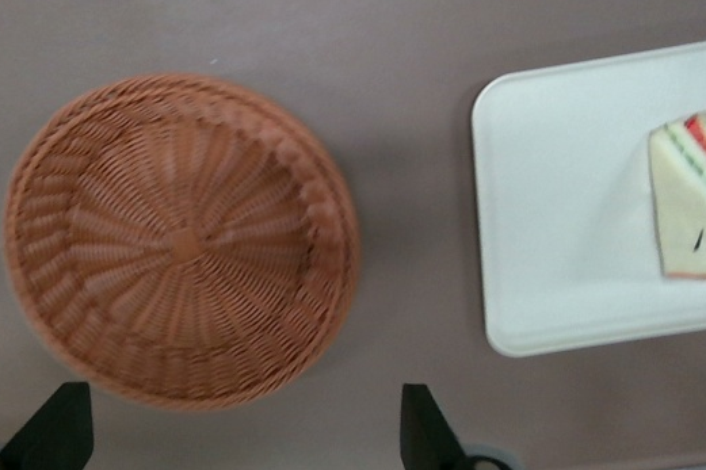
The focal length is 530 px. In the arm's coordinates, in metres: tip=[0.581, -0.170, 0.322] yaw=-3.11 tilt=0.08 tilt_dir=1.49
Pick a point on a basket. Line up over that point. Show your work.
Basket: pixel (182, 228)
Where the gripper would land: (276, 197)
Offset right in the picture ≈ -0.085 m
Offset up in the picture ≈ -0.027 m
Picture right, in the arm's axes = (cos(yaw), sin(yaw)) = (cos(-3.11), sin(-3.11)) = (-1.000, -0.032)
Picture up, in the arm's axes = (-sin(yaw), cos(yaw)) = (0.032, -1.000)
Move = offset right * picture right + offset up * picture up = -0.085 * (-1.000, -0.032) + (-0.027) * (0.032, -1.000) = (0.084, 0.030) m
New position = tip + move = (0.581, -0.170) + (0.084, 0.030) = (0.665, -0.140) m
Length of the move = sqrt(0.084^2 + 0.030^2) = 0.089 m
Lined up before the move (within 0.02 m)? 0.089 >= 0.02, so no
